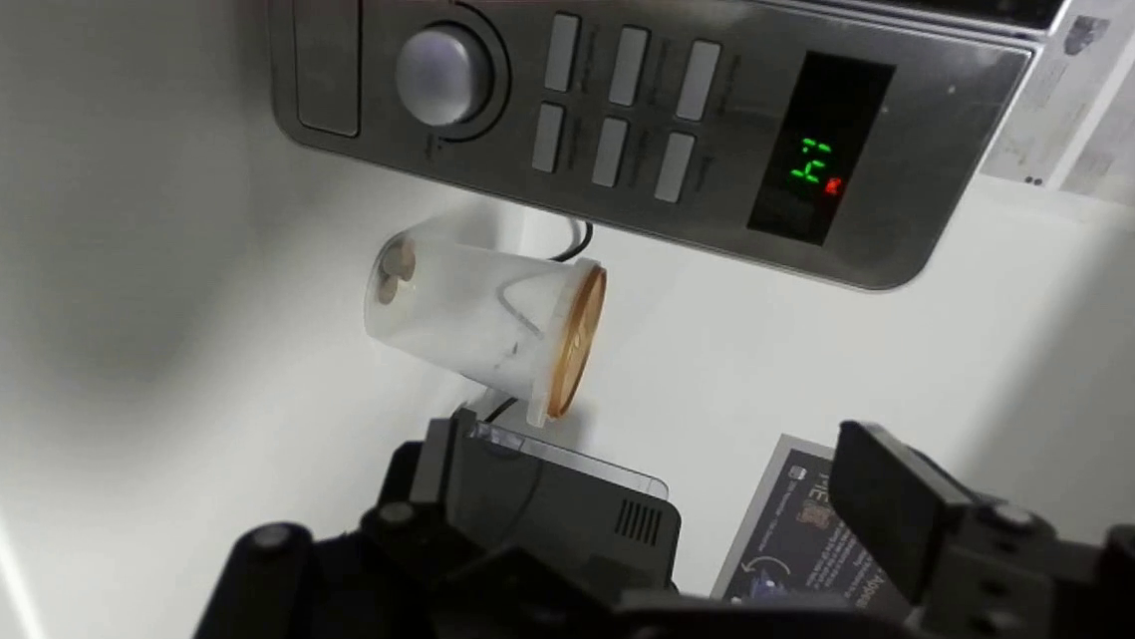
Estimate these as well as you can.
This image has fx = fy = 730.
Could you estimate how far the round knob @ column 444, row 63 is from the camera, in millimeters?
237 millimeters
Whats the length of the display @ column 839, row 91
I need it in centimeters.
5 centimeters
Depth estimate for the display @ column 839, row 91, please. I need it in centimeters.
21 centimeters
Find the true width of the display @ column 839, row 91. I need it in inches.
1 inch
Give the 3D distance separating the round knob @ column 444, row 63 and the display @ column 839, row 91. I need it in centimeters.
12 centimeters
